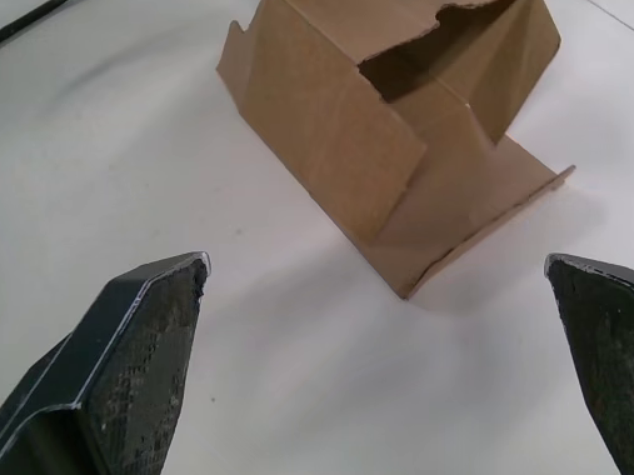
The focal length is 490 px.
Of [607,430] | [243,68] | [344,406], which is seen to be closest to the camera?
[607,430]

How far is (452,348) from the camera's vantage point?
0.566ft

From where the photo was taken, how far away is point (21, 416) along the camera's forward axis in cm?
5.7

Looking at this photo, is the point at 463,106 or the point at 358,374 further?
the point at 463,106

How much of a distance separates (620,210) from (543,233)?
3.9 centimetres

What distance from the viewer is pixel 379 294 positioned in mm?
189

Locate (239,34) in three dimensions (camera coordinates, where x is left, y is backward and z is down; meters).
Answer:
(0.036, -0.228, -0.094)

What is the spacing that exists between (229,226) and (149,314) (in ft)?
0.461

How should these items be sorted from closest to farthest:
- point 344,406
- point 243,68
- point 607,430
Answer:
point 607,430 → point 344,406 → point 243,68

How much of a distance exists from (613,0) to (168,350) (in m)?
0.339

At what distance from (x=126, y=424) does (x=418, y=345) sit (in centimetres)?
12.6

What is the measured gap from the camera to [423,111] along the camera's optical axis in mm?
241

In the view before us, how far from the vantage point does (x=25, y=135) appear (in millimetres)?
250

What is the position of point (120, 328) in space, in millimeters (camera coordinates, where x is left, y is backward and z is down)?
(26, -67, 12)

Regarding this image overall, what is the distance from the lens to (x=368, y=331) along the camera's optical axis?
181 mm

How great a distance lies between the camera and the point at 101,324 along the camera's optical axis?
68mm

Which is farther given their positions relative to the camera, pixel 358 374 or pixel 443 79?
pixel 443 79

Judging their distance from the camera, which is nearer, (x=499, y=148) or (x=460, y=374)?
(x=460, y=374)

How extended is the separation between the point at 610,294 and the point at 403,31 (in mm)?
137

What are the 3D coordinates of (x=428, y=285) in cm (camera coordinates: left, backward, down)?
(-4.4, -18.9, 1.9)

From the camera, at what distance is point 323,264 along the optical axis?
19.9 cm

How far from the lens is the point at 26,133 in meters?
0.250

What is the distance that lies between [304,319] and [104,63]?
0.187m
